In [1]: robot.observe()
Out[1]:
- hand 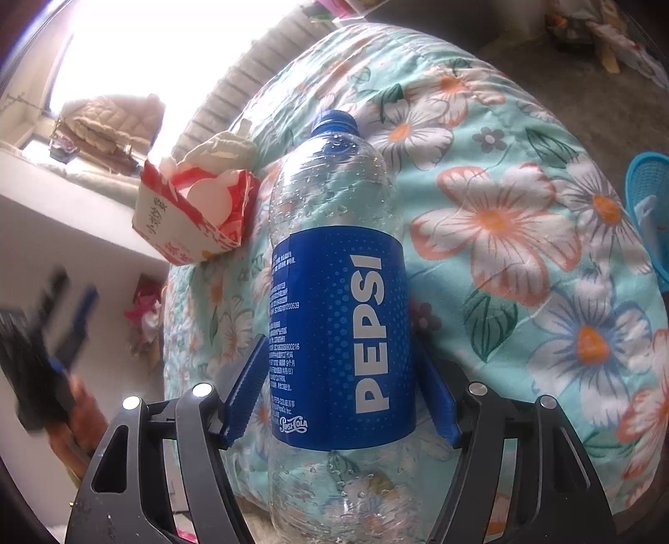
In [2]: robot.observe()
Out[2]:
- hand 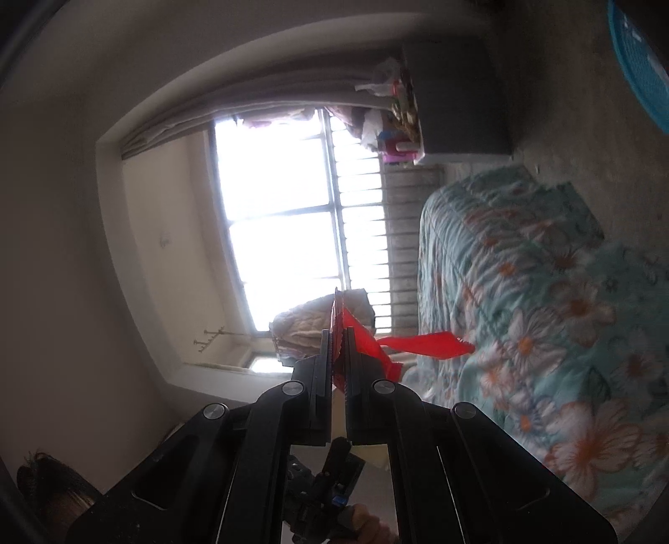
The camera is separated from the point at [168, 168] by 2082 mm.
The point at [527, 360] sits 159 mm from the camera.
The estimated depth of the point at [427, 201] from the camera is 567 mm.
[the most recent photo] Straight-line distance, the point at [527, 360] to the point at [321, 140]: 2525 mm.
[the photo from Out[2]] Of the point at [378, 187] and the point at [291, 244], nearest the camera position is the point at [378, 187].
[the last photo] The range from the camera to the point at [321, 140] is 2249 mm.
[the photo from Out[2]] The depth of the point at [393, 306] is 2762 mm.
